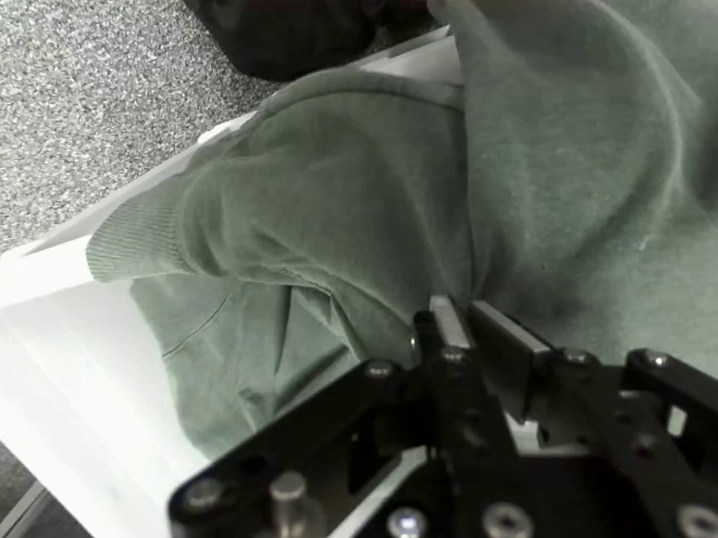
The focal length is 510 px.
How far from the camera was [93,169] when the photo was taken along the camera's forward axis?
41.63 inches

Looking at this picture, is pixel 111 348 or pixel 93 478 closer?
pixel 93 478

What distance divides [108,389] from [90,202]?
826 mm

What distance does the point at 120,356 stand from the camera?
1.376 ft

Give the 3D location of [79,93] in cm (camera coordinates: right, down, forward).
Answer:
(-53.4, -33.6, 98.4)

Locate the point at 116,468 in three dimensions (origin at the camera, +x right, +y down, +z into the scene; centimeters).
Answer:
(-18.4, 15.2, 39.1)

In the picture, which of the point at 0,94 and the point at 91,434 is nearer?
the point at 91,434

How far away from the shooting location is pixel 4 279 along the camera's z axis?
0.898ft

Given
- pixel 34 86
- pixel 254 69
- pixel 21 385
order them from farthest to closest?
pixel 34 86, pixel 254 69, pixel 21 385

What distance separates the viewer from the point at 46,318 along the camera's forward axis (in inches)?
14.41

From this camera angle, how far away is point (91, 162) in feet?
3.442

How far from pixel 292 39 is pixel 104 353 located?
54.9cm

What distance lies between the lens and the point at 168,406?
17.93 inches

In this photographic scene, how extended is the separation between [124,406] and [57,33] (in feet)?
2.735

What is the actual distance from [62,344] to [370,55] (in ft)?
2.198

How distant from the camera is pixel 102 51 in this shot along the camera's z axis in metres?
0.938

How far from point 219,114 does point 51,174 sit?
0.406 m

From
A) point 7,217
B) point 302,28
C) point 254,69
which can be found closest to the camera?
point 302,28

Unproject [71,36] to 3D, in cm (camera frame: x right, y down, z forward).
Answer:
(-52.1, -42.2, 93.4)

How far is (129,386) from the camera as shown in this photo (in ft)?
1.379

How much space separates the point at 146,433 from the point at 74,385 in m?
0.079

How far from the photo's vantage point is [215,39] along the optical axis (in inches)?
33.48

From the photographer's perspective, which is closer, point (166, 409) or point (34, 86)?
point (166, 409)
